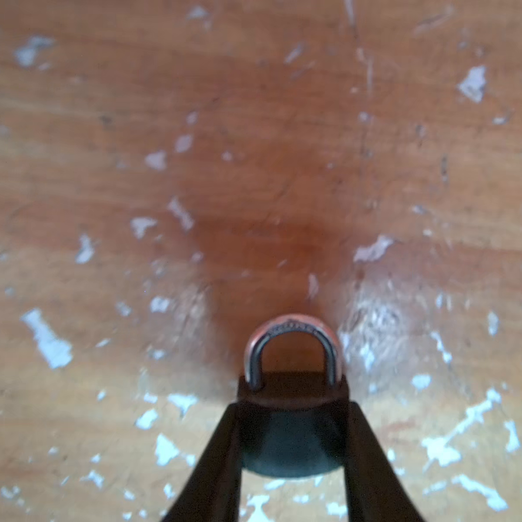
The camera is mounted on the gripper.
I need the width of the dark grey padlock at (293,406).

It's about 3.3 cm across.

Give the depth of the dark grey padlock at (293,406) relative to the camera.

The depth is 8.2 cm.

